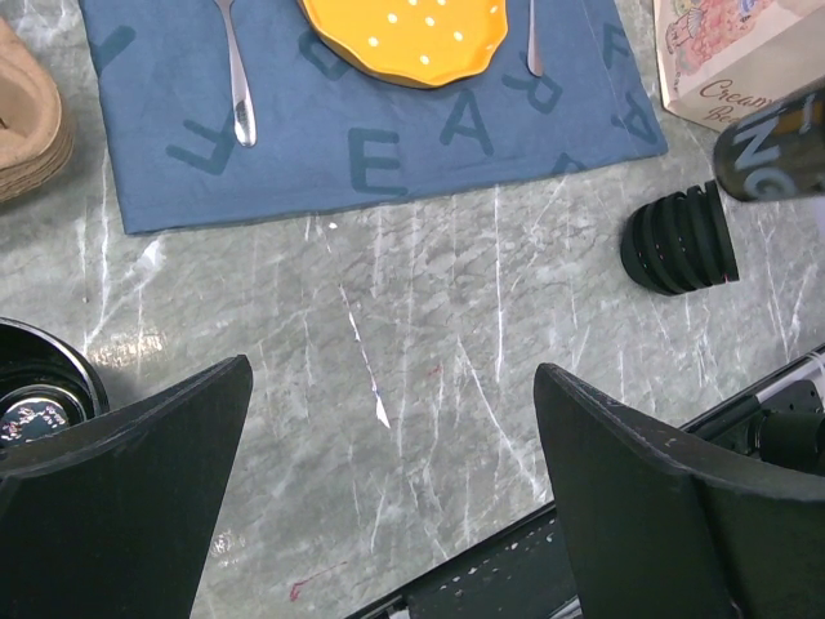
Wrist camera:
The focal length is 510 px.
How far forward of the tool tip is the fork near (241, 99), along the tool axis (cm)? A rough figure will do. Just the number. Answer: 26
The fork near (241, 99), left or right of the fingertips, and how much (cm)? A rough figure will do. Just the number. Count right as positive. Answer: -12
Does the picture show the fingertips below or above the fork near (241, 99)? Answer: below
